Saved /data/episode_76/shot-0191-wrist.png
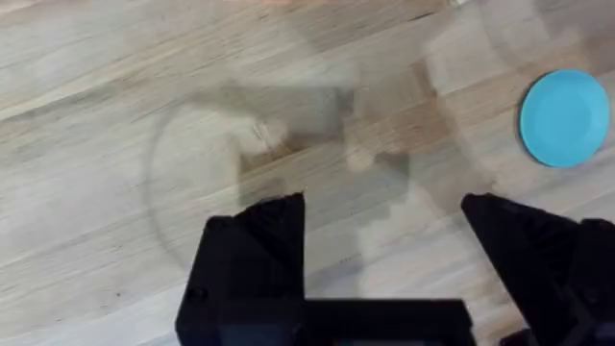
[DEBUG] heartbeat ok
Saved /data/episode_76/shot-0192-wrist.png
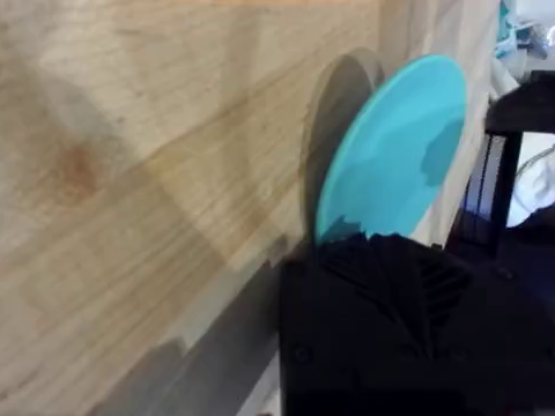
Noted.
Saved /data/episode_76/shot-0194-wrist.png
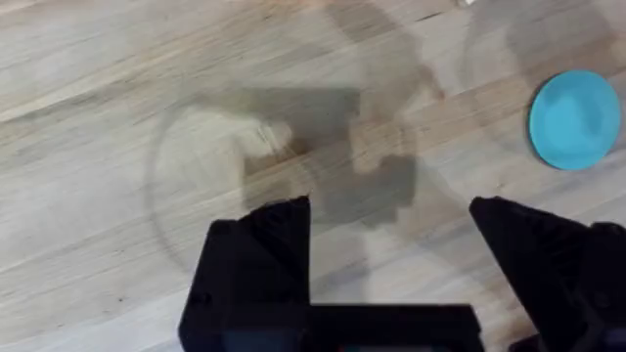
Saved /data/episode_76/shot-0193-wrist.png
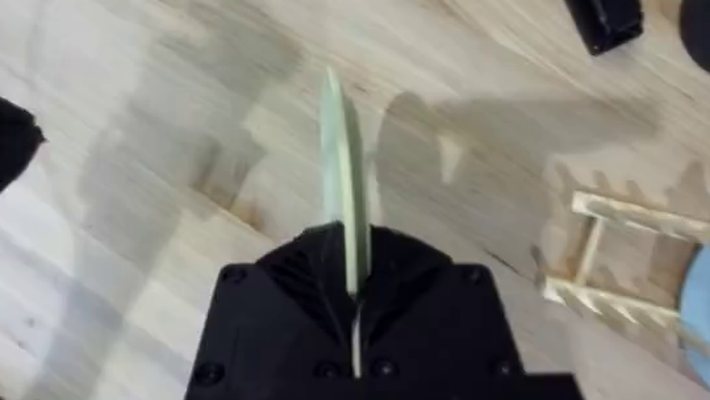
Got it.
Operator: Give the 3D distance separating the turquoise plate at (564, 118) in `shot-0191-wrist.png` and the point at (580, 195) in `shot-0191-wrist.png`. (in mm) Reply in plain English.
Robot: Straight-line distance, the turquoise plate at (564, 118) in `shot-0191-wrist.png` to the point at (580, 195) in `shot-0191-wrist.png`: 101 millimetres.
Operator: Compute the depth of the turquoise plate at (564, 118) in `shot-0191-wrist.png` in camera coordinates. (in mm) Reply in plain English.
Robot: The scene depth at the turquoise plate at (564, 118) in `shot-0191-wrist.png` is 414 millimetres.
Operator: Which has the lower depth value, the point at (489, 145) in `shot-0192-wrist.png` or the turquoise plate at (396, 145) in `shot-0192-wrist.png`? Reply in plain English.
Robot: Between the point at (489, 145) in `shot-0192-wrist.png` and the turquoise plate at (396, 145) in `shot-0192-wrist.png`, the one that comes first in depth is the turquoise plate at (396, 145) in `shot-0192-wrist.png`.
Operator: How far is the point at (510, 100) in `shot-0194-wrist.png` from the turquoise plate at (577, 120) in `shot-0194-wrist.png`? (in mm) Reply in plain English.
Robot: A straight line from the point at (510, 100) in `shot-0194-wrist.png` to the turquoise plate at (577, 120) in `shot-0194-wrist.png` would be 86 millimetres long.
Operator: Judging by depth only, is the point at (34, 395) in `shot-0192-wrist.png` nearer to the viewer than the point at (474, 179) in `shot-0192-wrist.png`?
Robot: yes
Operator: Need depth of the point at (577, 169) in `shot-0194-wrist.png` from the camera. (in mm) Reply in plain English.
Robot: The distance from the camera to the point at (577, 169) in `shot-0194-wrist.png` is 427 millimetres.
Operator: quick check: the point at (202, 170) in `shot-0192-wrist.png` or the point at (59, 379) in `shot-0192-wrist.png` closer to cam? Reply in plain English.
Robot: Out of the point at (202, 170) in `shot-0192-wrist.png` and the point at (59, 379) in `shot-0192-wrist.png`, closest to the camera is the point at (59, 379) in `shot-0192-wrist.png`.
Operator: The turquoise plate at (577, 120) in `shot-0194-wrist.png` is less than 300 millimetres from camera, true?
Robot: no
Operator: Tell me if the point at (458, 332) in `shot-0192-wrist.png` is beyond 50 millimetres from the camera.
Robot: yes
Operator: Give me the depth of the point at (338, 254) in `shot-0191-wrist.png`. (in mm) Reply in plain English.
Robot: The z-distance from the camera to the point at (338, 254) in `shot-0191-wrist.png` is 407 millimetres.
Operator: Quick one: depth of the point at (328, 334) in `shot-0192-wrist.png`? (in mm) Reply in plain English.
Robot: The image puts the point at (328, 334) in `shot-0192-wrist.png` at a depth of 120 millimetres.
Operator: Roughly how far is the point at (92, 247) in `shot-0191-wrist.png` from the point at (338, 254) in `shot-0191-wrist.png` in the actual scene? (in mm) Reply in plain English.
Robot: A string stretched from the point at (92, 247) in `shot-0191-wrist.png` to the point at (338, 254) in `shot-0191-wrist.png` would measure 269 millimetres.
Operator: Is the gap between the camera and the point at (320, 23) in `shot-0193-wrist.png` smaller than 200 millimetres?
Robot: no
